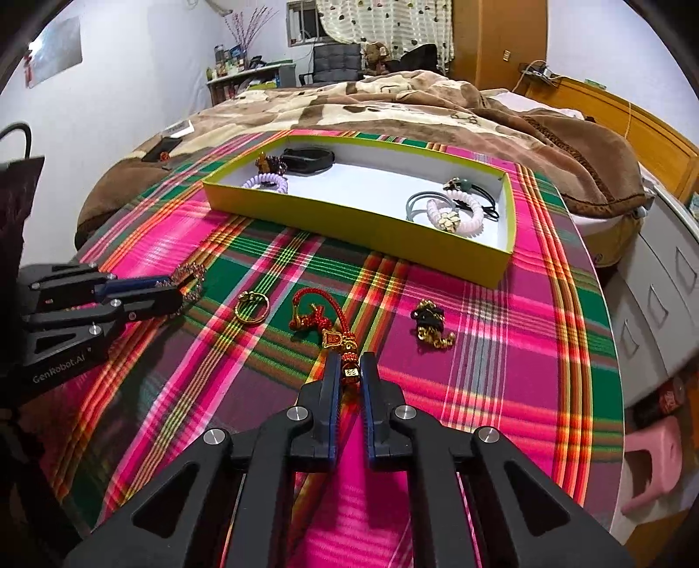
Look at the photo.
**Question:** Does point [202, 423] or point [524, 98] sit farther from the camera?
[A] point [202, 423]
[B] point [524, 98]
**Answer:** B

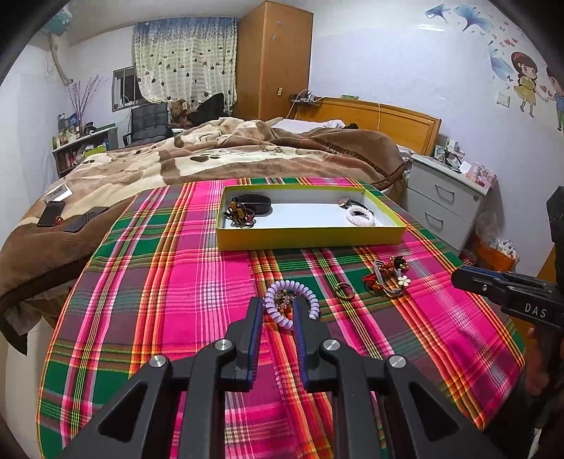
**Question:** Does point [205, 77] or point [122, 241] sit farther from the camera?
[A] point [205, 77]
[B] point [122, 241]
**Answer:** A

